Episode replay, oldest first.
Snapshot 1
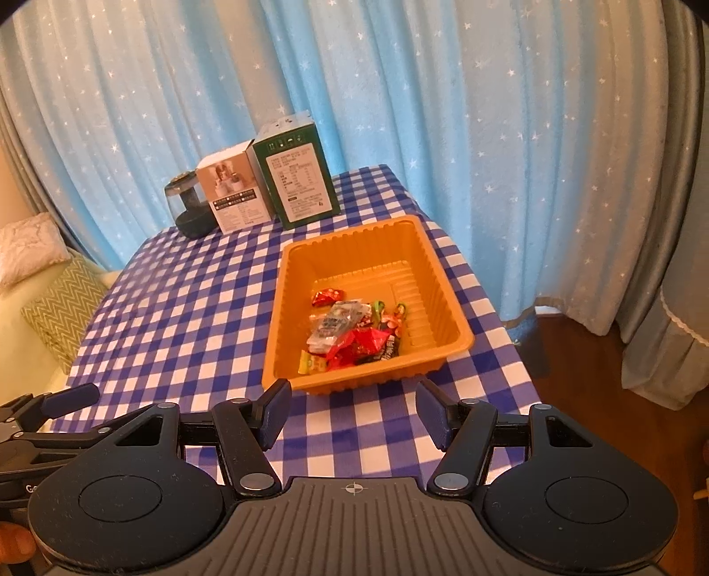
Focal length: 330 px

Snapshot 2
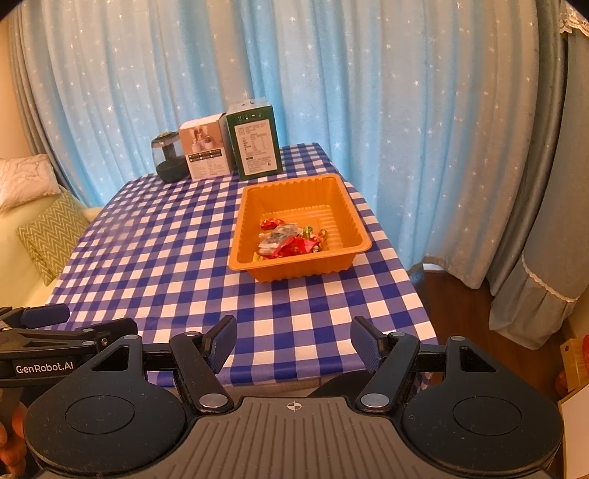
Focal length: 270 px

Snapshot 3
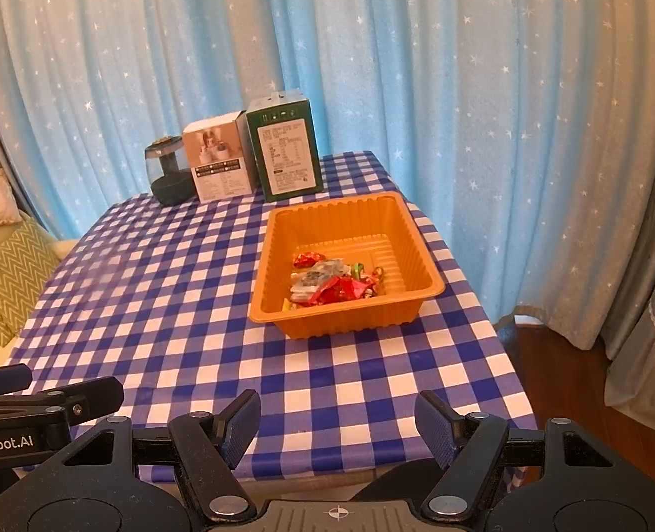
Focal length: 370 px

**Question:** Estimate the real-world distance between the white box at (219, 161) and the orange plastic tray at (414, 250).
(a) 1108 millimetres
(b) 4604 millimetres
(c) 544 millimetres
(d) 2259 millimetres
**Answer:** c

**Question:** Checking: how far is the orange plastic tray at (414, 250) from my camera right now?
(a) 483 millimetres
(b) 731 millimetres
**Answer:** a

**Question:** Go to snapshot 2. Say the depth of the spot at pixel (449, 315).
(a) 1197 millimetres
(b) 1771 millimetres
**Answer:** a

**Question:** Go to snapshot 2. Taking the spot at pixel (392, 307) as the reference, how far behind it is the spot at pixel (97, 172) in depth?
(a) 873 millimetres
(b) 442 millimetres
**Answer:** a

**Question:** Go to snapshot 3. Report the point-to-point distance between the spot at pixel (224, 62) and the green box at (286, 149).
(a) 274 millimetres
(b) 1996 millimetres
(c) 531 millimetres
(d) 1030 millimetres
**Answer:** c

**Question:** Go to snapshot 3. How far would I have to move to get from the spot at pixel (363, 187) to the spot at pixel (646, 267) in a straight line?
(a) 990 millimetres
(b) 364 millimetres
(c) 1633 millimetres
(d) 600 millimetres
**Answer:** a

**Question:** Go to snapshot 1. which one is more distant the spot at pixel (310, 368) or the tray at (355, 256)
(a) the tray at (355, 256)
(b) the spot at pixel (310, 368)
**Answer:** a

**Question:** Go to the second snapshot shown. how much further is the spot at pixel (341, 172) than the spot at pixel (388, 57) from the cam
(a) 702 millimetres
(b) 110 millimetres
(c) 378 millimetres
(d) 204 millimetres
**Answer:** c

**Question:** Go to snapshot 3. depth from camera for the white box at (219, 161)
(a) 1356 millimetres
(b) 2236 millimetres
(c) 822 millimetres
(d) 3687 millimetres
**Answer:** c

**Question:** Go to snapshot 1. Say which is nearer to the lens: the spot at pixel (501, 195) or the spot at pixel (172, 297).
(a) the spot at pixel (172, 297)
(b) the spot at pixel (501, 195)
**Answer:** a

